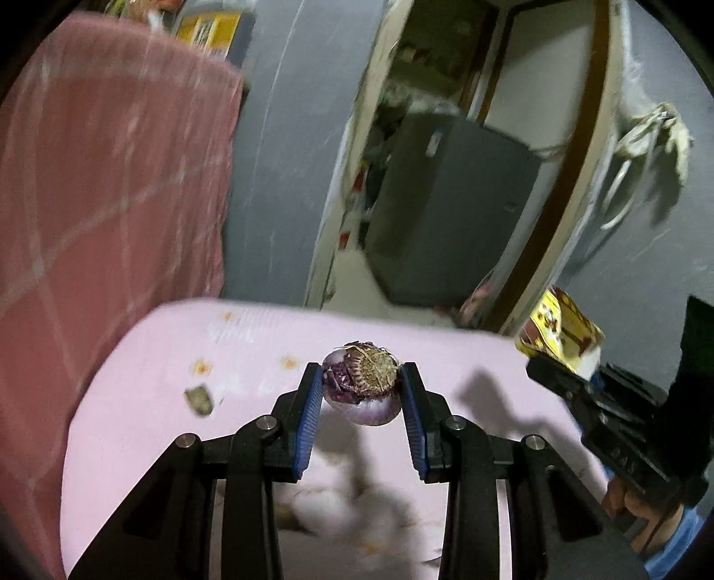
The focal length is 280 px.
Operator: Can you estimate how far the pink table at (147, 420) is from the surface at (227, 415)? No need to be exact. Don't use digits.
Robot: Fifty-eight millimetres.
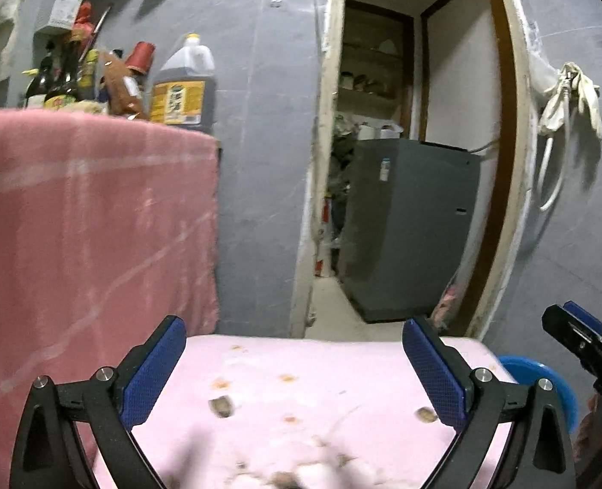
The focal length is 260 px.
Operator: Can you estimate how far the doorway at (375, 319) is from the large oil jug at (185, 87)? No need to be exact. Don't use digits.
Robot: One thousand one hundred ninety-eight millimetres.
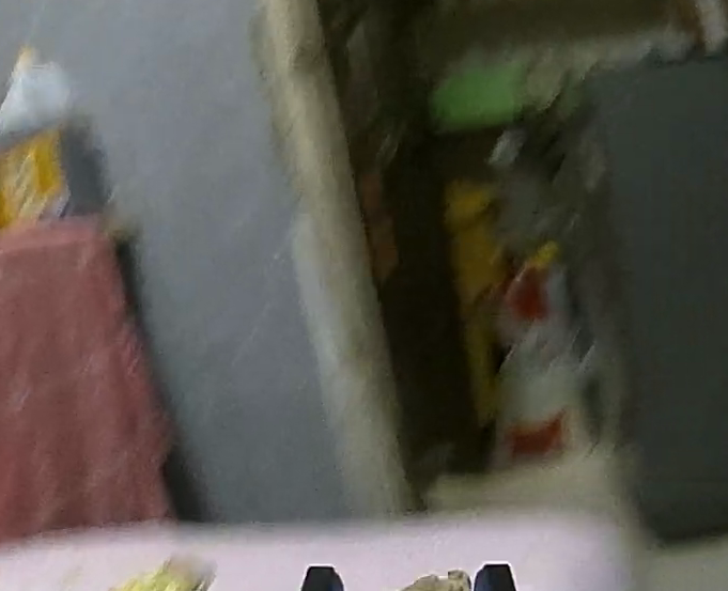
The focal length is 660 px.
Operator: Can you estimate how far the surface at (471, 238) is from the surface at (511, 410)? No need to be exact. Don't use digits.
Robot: Four hundred forty-six millimetres.
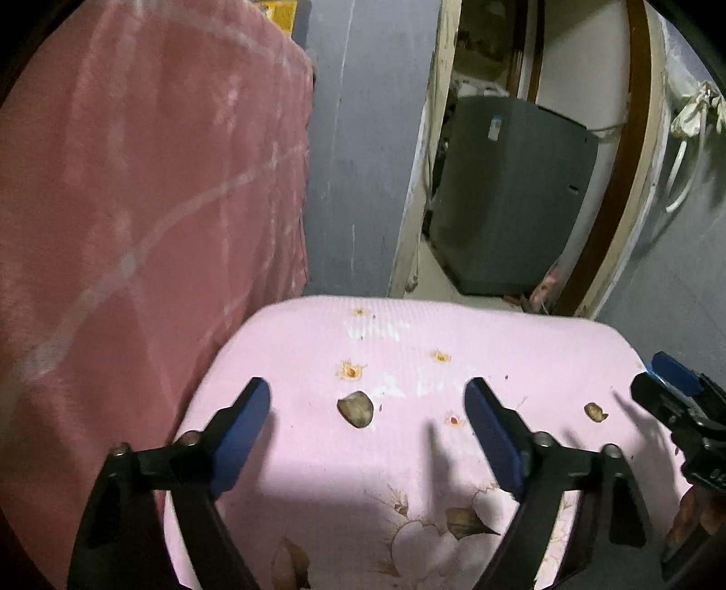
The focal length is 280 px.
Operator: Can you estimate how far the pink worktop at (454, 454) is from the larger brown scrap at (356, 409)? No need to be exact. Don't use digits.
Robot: Sixty-four millimetres.
